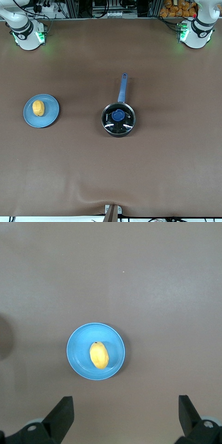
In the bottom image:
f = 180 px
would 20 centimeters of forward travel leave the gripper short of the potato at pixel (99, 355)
Yes

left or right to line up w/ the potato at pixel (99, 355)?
Left

